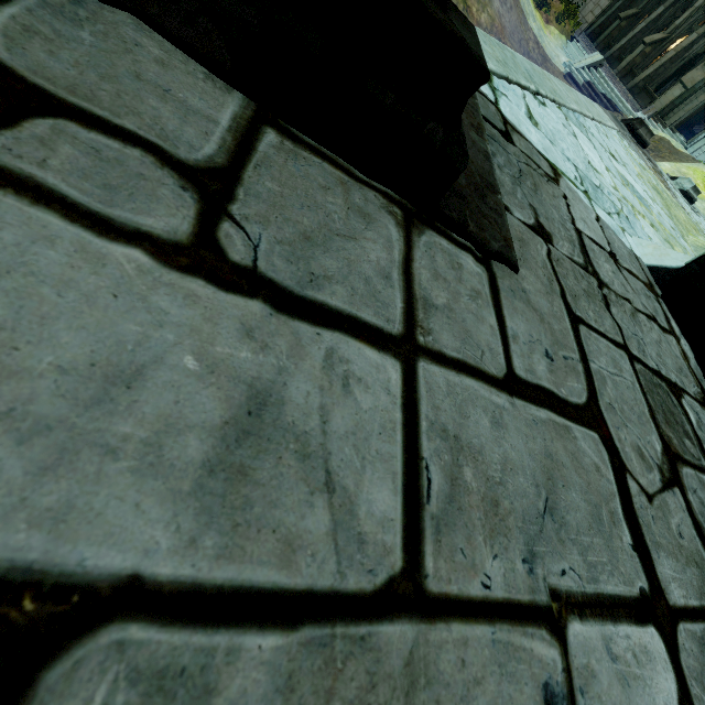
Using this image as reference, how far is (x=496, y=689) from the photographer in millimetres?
652

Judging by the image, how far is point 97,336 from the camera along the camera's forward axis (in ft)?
1.78

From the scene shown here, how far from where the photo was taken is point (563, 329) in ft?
5.04

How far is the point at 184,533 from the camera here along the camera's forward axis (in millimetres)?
500

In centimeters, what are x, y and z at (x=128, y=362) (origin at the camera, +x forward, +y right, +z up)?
(56, -36, -2)

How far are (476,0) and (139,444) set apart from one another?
18.3 meters

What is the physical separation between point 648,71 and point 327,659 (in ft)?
115

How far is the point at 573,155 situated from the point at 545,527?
3.97 m

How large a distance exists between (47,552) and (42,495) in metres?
0.07

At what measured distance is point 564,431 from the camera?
3.87ft

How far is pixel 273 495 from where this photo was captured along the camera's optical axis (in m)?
0.58

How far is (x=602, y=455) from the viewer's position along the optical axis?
1252mm

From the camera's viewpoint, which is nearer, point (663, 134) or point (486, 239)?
point (486, 239)

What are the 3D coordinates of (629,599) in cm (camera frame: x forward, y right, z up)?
(99, 78, -69)

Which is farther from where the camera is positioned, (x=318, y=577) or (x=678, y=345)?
(x=678, y=345)

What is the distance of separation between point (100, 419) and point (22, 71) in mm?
697

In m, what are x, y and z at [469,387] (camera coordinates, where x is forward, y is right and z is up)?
(1.00, 0.33, -0.10)

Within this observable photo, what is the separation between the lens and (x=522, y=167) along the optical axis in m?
2.30

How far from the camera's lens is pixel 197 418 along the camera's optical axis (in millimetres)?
569

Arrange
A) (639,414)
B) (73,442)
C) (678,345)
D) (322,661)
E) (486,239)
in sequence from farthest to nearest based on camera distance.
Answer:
(678,345), (639,414), (486,239), (322,661), (73,442)

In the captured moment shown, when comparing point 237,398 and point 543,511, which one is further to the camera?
point 543,511

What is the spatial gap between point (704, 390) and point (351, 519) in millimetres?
2979

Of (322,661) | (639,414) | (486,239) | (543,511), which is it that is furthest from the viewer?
(639,414)
